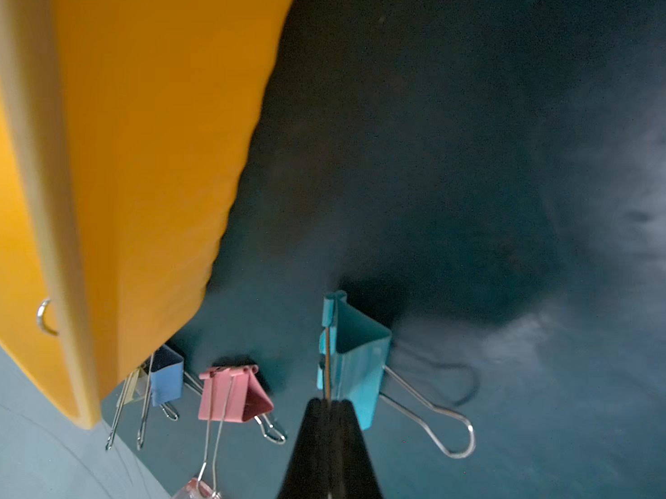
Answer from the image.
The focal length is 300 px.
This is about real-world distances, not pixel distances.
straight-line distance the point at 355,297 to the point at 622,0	4 inches
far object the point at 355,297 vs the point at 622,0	the point at 355,297
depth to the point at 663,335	3 inches
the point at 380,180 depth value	4 inches
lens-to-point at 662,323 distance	3 inches
